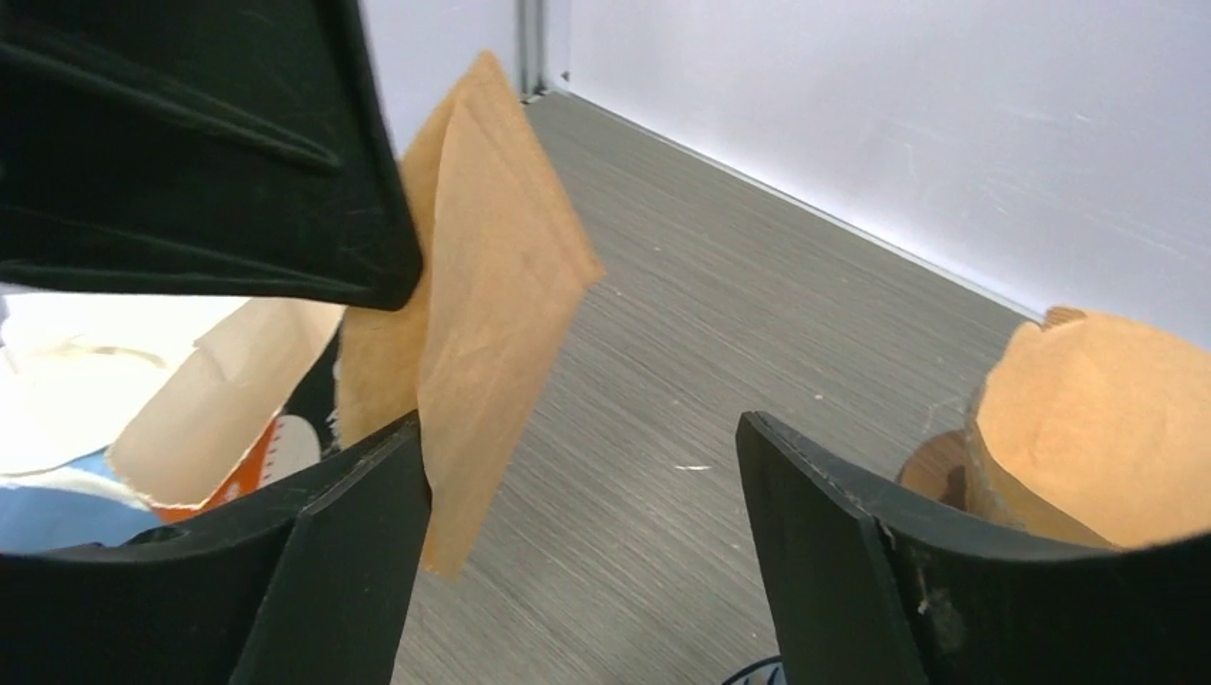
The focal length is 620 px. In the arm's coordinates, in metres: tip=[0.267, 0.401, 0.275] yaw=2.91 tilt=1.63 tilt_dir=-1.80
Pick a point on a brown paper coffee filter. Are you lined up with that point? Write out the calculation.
Brown paper coffee filter: at (1091, 448)
Going straight down, the gripper lands: below the picture
Gap right in the picture ≈ 0.204 m
Gap up in the picture ≈ 0.048 m
Picture right, in the arm's axes = (cos(yaw), sin(yaw)) = (cos(2.91), sin(2.91)) = (-0.973, 0.230)
Picture up, in the arm's axes = (-sin(yaw), cos(yaw)) = (-0.230, -0.973)
Move = gap right × picture right + gap up × picture up = 0.204 × (-0.973, 0.230) + 0.048 × (-0.230, -0.973) = (-0.210, 0.000) m
Goal = tip + move = (0.267, 0.401) + (-0.210, 0.000) = (0.057, 0.401) m
Distance to move = √((-0.210)² + 0.000²) = 0.210 m
Lined up (within 0.02 m)? 0.210 ≥ 0.02, so no
